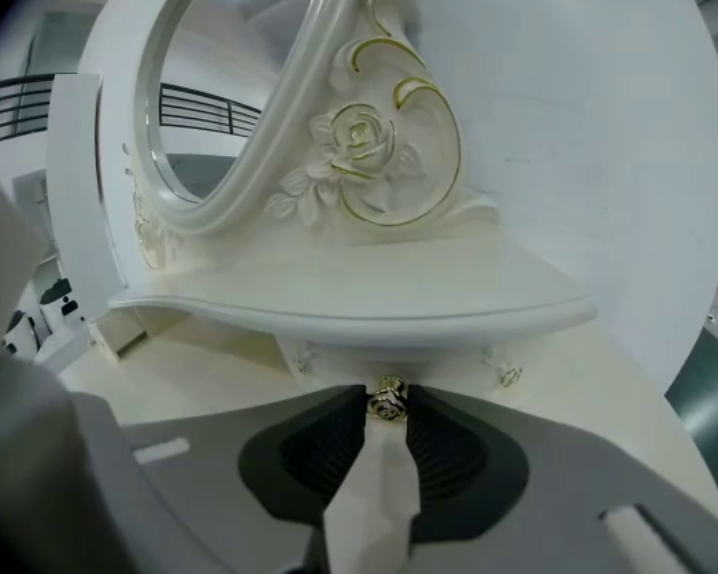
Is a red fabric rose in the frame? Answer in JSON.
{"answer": false}
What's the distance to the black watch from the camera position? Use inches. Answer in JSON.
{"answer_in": null}
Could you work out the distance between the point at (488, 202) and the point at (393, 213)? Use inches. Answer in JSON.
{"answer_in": 3.5}
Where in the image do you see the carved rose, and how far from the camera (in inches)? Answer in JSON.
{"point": [358, 144], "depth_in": 6.5}
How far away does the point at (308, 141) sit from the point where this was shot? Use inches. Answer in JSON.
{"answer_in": 7.4}
